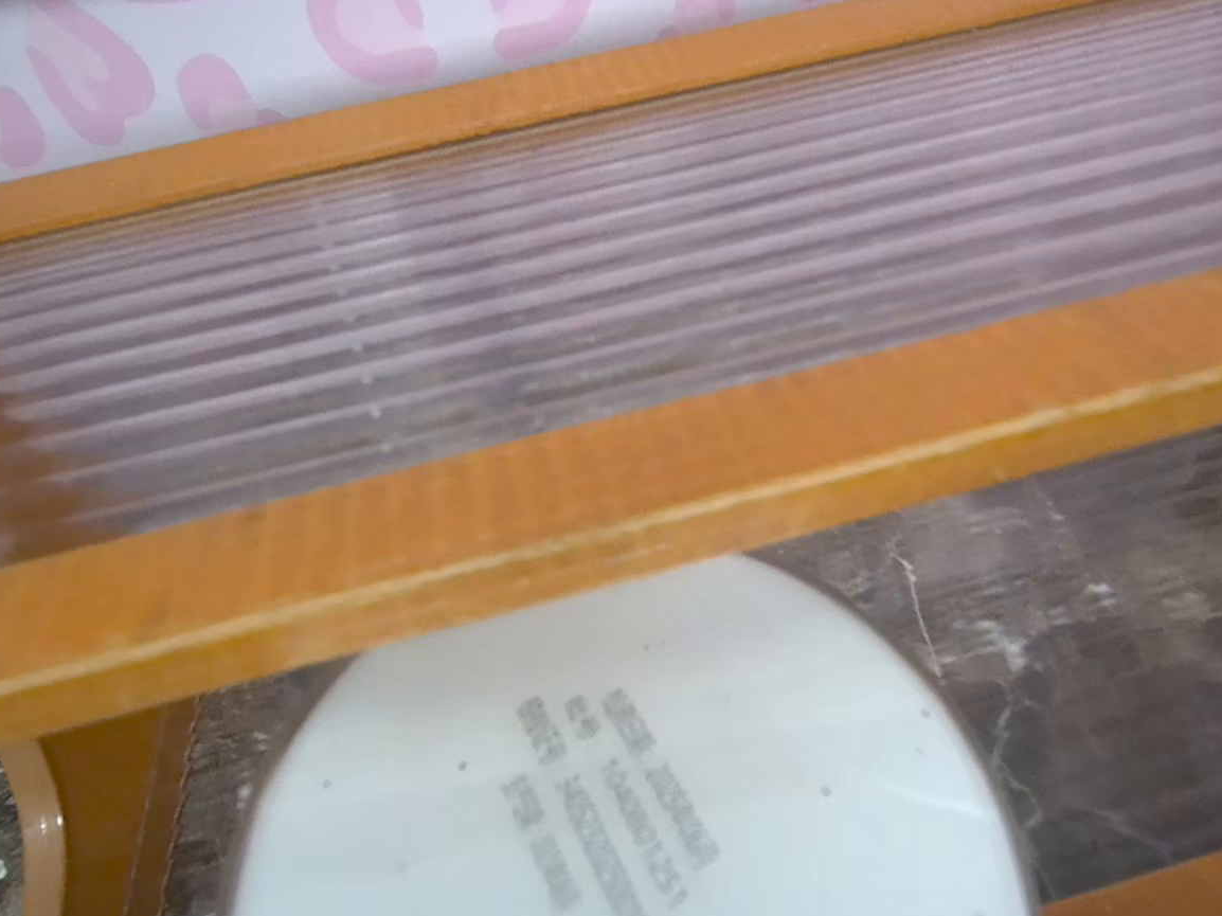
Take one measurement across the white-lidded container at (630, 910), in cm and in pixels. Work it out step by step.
Actual span ≈ 7.2 cm
Opposite edges: (236, 867), (1025, 867)
Span in the image = 1025 - 236 = 789 px
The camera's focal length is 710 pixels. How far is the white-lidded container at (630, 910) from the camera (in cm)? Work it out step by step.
Depth = focal length × actual span / span in the image = 710 × 7.2 / 789 = 6.5 cm
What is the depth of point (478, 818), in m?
0.068
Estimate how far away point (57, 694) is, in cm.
7.5
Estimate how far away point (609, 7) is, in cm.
36.6
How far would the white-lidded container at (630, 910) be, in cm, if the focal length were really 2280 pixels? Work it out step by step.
Depth = focal length × actual span / span in the image = 2280 × 7.2 / 789 = 20.8 cm
